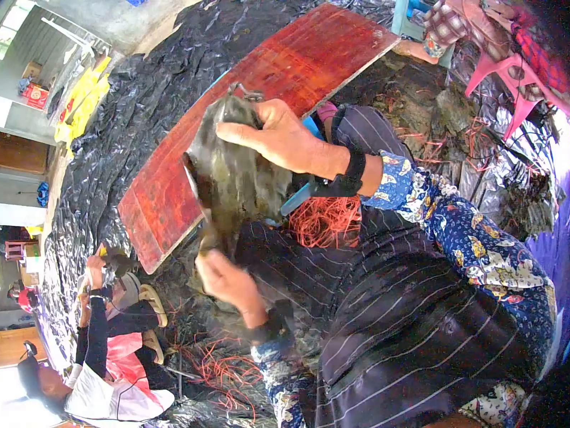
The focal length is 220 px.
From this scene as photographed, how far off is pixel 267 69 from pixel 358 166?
35.8 centimetres

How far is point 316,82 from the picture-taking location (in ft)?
1.32

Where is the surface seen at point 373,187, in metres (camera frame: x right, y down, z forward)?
(0.114, -0.034, 0.263)

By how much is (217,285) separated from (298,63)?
0.49 meters

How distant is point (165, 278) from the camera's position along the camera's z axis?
0.98m

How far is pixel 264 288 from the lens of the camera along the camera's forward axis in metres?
0.43

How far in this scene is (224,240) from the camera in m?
0.37

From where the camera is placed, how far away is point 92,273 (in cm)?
57.5

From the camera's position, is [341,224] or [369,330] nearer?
[369,330]

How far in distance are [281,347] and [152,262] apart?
383 millimetres

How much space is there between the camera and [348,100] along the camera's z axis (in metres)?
0.81

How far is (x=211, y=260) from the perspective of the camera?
327 mm

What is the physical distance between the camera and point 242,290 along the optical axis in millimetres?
339

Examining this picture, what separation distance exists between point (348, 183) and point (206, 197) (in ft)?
0.62

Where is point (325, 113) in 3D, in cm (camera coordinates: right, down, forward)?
(16.7, -38.9, 78.8)

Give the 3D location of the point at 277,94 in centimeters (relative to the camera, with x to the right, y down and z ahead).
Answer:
(-1.1, -25.3, 41.8)

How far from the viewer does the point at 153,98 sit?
1.09 meters

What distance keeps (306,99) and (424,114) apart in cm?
70.1

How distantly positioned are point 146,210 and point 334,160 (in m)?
0.49
